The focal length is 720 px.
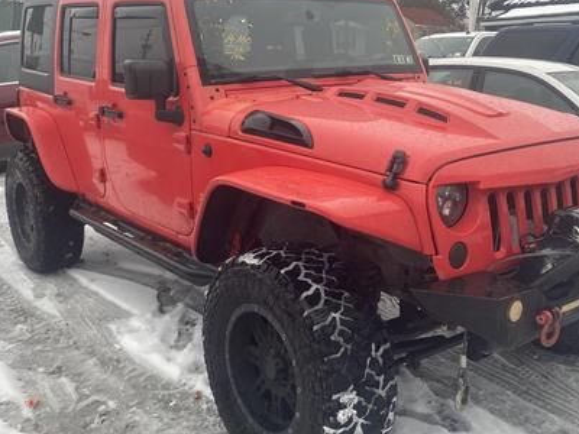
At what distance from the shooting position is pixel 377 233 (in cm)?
248

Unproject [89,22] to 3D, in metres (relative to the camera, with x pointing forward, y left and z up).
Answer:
(4.56, 1.25, 1.22)

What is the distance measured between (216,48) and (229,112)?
17.5 inches

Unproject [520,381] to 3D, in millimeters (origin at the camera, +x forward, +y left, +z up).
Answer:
(3732, -1198, -852)

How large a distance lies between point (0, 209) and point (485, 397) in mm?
5767

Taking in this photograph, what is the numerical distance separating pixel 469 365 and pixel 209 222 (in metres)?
1.66

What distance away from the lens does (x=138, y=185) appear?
416 centimetres

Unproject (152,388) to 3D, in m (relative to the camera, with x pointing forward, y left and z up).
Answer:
(3.70, 0.69, -0.87)

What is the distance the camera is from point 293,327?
2.66 meters

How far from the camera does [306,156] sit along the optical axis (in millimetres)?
2940

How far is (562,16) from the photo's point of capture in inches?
501

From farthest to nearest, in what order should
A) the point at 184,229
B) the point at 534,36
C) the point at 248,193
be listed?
1. the point at 534,36
2. the point at 184,229
3. the point at 248,193

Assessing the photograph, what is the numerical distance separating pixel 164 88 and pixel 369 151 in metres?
1.23

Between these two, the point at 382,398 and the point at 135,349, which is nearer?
the point at 382,398

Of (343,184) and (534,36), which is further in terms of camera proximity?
(534,36)

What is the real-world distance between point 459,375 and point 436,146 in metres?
0.91

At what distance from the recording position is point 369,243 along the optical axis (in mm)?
2897

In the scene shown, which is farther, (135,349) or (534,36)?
(534,36)

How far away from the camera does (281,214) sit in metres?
3.34

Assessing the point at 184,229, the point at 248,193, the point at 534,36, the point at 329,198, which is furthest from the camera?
the point at 534,36

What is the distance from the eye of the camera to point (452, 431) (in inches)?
128

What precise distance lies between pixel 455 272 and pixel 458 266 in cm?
2

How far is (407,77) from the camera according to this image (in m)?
4.19
